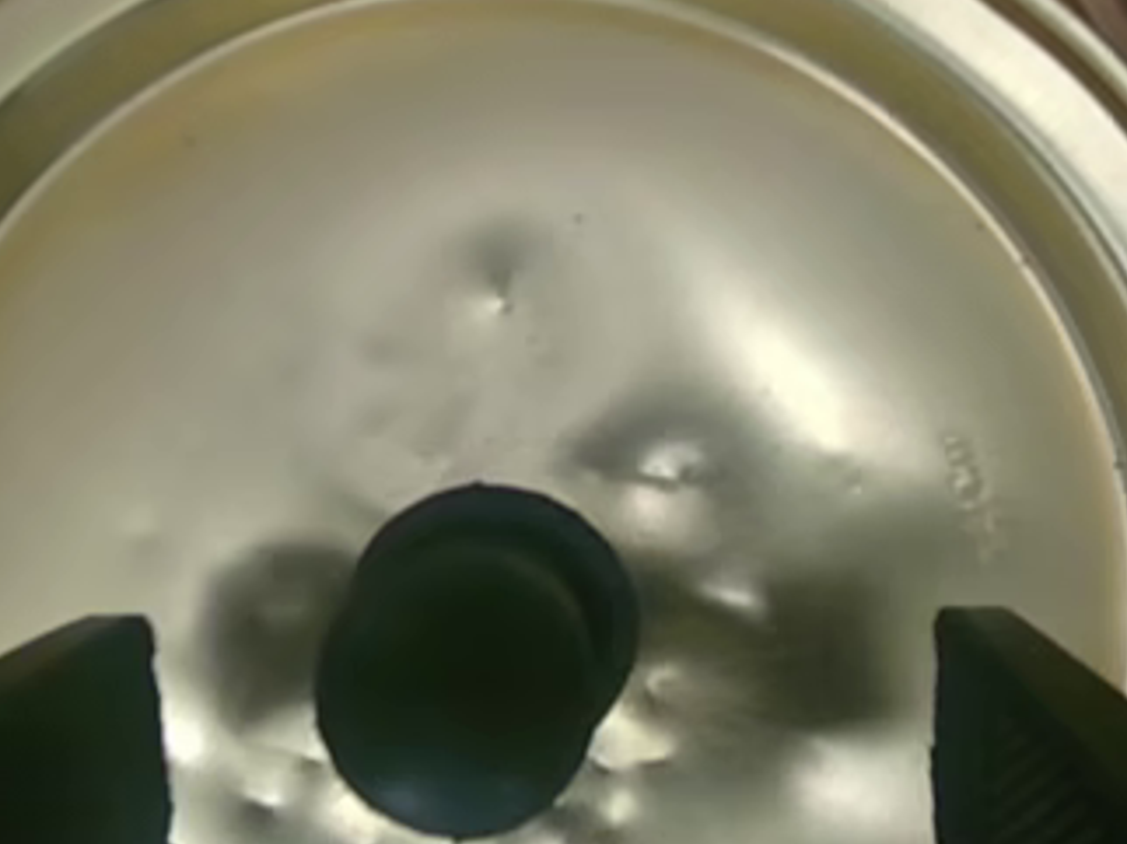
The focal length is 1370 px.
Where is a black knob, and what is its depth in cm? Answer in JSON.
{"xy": [470, 660], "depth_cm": 10.9}
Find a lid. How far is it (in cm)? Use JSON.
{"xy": [701, 292], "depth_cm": 13.9}
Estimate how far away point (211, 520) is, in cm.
13.6
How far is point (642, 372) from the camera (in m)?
0.137
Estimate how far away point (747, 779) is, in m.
0.136
